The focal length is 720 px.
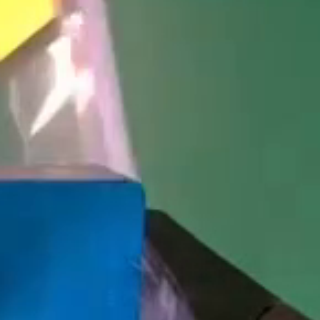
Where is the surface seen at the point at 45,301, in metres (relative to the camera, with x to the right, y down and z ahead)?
(-0.015, 0.019, 0.096)

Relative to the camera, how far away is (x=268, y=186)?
0.26 meters

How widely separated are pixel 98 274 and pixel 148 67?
0.17 m

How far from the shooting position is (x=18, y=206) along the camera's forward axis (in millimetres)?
95

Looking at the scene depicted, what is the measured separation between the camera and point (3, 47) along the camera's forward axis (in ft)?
0.77

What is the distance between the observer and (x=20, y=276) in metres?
0.10

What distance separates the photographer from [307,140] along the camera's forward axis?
26.1 cm

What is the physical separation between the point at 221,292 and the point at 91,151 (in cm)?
17.2

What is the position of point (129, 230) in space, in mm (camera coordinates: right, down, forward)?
(-4, 9, 99)

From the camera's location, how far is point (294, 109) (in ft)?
0.86

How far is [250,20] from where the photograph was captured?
268 millimetres

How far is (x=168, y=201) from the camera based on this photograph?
25.5cm

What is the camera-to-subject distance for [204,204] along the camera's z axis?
25.5cm

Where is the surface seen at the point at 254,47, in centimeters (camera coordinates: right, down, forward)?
(3.1, -3.9, 26.6)
